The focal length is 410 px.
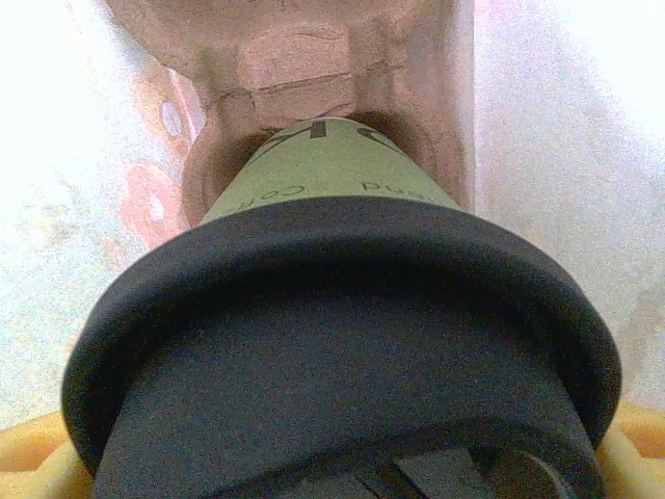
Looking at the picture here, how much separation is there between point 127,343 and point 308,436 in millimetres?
37

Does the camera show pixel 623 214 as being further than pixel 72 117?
Yes

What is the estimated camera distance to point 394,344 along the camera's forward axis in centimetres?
5.0

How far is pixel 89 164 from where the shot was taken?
0.18m

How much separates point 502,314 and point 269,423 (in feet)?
0.12

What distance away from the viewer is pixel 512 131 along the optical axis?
0.19 metres

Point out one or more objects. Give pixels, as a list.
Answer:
- takeout coffee (333, 172)
- cardboard carrier (301, 68)

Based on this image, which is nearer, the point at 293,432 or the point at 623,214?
the point at 293,432

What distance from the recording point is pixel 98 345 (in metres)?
0.06

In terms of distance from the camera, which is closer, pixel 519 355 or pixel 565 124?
pixel 519 355

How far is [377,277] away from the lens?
0.189 ft

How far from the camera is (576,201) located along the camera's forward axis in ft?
0.68

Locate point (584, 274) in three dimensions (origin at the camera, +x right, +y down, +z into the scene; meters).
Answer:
(0.140, 0.015, 0.226)

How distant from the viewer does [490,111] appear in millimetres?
183

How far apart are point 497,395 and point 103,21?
0.18 metres

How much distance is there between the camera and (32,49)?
16.0cm

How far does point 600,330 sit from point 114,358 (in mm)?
77

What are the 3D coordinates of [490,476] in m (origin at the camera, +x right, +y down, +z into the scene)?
(0.024, 0.034, 0.061)
